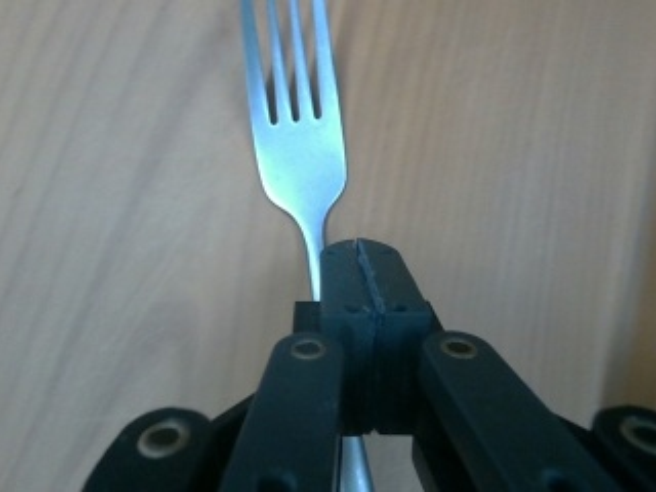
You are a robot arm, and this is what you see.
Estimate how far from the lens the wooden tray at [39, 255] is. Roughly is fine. 11 centimeters
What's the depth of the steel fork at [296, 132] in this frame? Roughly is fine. 12 centimeters
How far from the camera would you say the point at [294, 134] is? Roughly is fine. 12 centimeters
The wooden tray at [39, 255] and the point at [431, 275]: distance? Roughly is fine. 10 centimeters
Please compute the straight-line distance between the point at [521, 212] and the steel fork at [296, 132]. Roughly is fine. 6 centimeters
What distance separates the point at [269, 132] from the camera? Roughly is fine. 12 centimeters
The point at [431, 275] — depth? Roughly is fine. 12 centimeters
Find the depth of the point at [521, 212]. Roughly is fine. 12 centimeters
